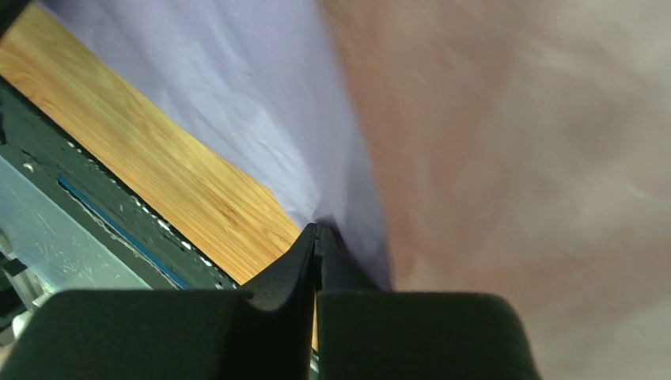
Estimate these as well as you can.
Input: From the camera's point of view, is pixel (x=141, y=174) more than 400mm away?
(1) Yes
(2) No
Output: 2
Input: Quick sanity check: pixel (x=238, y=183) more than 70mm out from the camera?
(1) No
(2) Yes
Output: 2
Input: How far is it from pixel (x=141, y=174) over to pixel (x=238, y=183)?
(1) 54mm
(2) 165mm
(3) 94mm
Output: 3
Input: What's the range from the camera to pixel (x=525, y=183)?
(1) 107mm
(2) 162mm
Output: 1
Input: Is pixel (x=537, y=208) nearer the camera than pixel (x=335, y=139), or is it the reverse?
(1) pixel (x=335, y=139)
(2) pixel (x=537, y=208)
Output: 2
